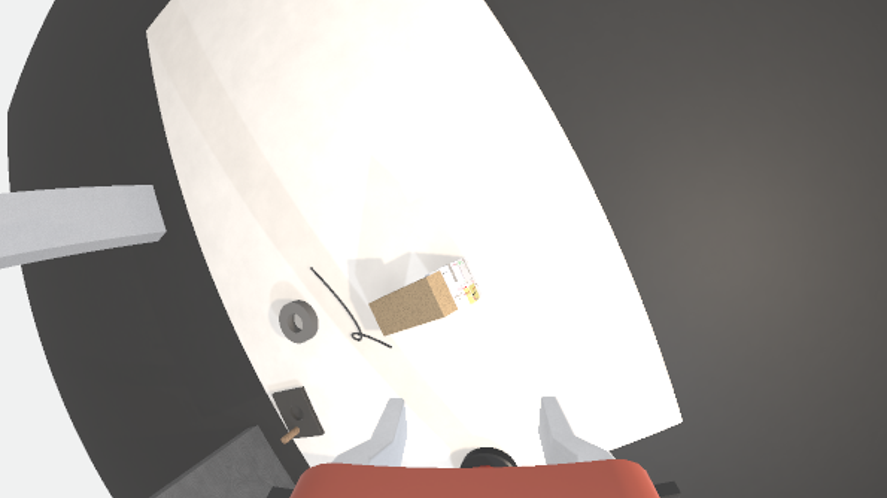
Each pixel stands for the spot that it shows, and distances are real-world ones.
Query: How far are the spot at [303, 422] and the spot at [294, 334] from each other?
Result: ~171 mm
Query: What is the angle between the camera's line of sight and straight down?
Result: ~18°
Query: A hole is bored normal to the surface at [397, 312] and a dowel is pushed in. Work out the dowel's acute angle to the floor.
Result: ~64°
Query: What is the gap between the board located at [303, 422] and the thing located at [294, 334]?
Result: ~87 mm
